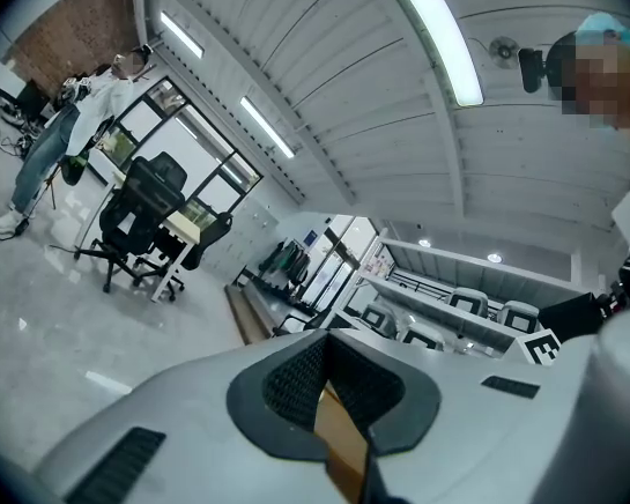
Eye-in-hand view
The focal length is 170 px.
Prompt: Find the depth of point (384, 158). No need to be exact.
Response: 2.1m

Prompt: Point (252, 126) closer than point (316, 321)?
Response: no

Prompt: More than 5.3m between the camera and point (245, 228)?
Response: no

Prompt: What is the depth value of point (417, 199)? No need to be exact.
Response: 2.3m

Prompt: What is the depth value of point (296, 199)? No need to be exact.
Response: 4.7m

